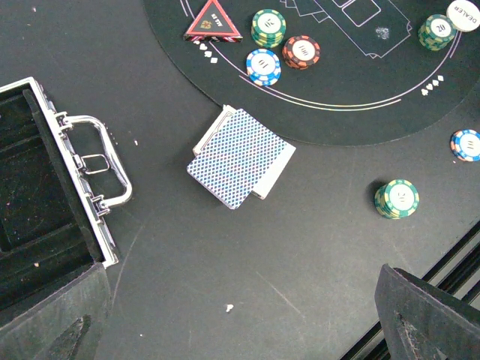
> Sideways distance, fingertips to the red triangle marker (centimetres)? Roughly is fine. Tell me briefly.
About 4cm left.
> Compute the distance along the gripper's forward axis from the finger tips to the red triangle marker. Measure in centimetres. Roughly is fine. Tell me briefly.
Approximately 32cm.
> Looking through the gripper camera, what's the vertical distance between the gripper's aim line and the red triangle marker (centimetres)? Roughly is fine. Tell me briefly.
9cm up in the wrist view.
